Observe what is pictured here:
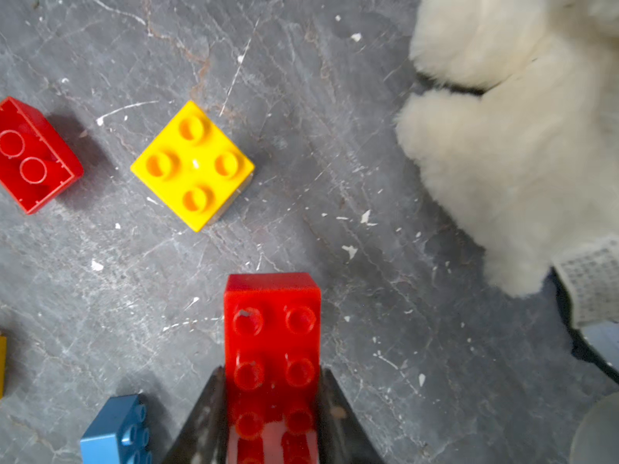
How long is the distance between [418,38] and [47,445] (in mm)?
324

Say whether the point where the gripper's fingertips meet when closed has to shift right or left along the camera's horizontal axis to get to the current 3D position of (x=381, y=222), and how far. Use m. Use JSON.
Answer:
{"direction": "right", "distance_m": 0.061}

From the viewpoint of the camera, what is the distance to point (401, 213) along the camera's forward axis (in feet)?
0.638

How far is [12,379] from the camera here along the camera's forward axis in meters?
0.141

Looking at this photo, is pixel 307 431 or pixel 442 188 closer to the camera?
pixel 307 431

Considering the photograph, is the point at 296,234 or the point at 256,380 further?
the point at 296,234

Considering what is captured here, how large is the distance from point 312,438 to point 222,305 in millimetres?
105

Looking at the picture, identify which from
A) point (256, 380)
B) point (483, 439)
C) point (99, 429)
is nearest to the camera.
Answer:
point (256, 380)

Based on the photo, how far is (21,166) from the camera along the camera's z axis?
0.387 ft

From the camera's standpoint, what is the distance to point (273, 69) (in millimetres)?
165

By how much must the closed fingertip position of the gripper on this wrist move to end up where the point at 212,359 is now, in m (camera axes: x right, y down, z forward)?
(-0.056, 0.031, 0.076)

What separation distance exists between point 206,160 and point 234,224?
0.082 m

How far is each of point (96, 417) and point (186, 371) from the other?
5.4cm

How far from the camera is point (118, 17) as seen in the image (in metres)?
0.141

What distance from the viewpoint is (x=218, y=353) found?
17.2 cm

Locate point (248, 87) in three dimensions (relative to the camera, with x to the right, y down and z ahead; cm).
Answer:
(-4.0, -8.6, 16.2)

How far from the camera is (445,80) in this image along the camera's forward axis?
0.529 feet

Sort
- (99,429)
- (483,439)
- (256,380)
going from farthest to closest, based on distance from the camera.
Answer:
(483,439)
(99,429)
(256,380)

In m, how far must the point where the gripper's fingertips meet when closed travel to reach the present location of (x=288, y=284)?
0.036

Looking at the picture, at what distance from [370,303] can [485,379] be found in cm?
11.6

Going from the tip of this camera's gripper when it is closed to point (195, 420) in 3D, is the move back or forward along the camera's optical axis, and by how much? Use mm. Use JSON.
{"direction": "back", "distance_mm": 28}

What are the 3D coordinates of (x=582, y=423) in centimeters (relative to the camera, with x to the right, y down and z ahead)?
(22.7, 15.0, 25.1)

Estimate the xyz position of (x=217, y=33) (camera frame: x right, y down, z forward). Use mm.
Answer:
(-58, -115, 155)

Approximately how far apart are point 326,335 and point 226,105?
16.0cm

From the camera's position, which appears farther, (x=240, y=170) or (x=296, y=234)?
(x=296, y=234)

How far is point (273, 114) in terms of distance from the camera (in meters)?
0.167

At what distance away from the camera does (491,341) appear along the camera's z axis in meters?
0.223
